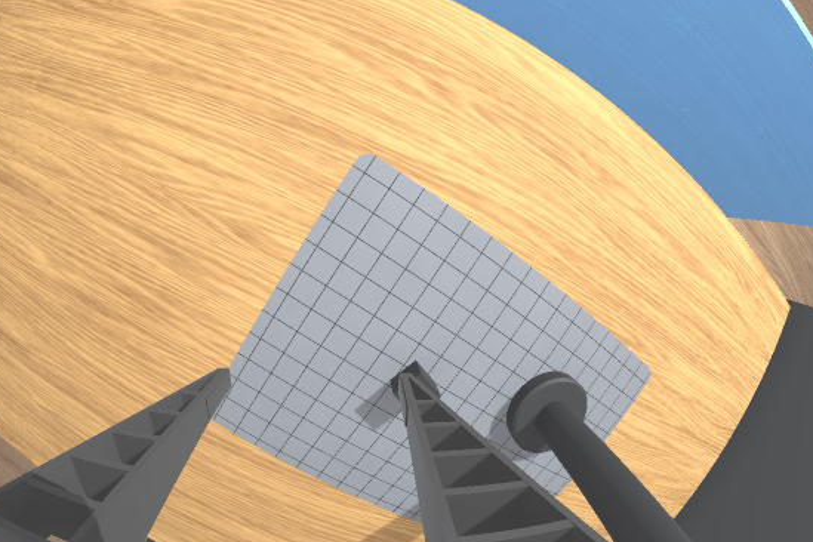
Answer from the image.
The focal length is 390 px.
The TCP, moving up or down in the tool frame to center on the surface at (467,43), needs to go 0.213 metres up.
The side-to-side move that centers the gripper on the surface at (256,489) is 0.097 metres left.
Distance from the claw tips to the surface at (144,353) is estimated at 0.293 metres.
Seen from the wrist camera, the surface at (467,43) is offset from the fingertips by 0.114 metres right.
